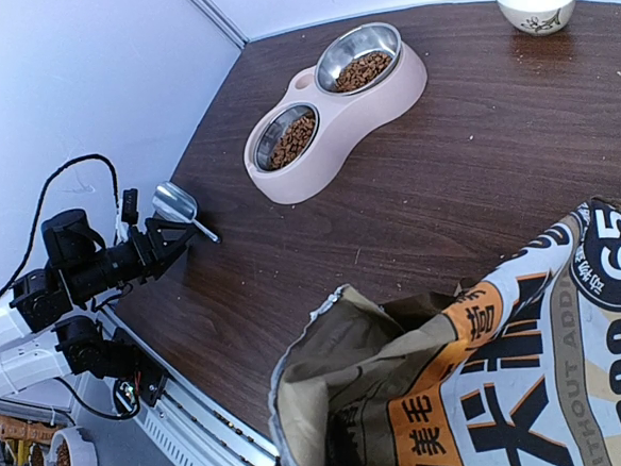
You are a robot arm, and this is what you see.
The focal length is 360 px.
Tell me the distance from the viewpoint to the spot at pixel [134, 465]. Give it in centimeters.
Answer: Close to 46.8 centimeters.
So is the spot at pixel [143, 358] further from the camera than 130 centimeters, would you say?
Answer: No
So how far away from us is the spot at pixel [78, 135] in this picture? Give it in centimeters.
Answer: Roughly 60.0 centimeters from the viewpoint.
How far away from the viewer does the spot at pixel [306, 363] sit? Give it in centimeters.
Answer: Close to 9.9 centimeters.
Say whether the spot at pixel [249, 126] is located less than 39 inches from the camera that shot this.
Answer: Yes
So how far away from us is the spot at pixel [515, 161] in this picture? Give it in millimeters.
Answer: Its depth is about 348 millimeters.
